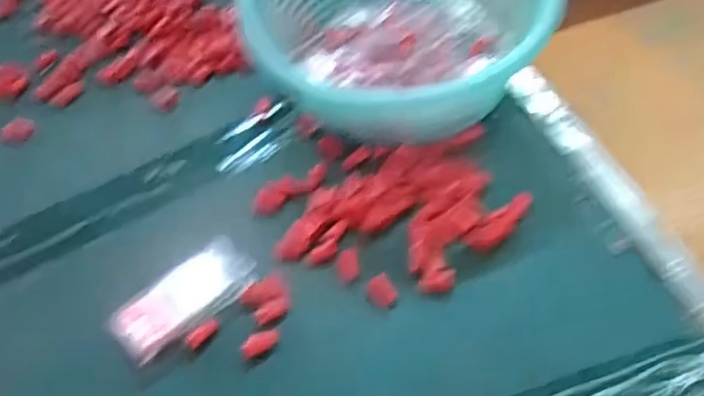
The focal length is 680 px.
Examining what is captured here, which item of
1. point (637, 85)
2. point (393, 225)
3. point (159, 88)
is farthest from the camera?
point (637, 85)

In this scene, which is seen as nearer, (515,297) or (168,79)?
(515,297)

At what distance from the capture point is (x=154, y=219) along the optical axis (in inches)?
23.10

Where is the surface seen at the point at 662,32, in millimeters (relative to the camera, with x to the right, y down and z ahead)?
(864, -463, 1891)

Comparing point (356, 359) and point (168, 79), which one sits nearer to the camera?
point (356, 359)

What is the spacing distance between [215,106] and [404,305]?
0.286 m

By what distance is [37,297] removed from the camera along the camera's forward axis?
21.15 inches

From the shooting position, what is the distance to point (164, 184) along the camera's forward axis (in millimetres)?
614

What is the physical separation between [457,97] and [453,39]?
0.079 meters

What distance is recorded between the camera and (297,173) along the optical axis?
1.990 feet

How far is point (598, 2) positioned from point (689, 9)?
258mm

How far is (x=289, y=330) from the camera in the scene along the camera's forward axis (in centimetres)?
50.9

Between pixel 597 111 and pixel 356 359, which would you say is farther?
pixel 597 111

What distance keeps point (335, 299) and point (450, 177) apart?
0.145m

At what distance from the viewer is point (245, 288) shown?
1.731 ft

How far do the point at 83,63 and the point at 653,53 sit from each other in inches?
62.51

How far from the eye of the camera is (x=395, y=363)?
0.495 m

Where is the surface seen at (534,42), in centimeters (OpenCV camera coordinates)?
(15.3, -13.0, 57.0)

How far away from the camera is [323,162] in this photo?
60.2cm

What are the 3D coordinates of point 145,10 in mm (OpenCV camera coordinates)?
(-228, -208, 751)

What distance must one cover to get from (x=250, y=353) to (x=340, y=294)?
0.081 m

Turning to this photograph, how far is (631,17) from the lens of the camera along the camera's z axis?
2.011m

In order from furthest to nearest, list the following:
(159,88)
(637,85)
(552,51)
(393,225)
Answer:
(552,51), (637,85), (159,88), (393,225)
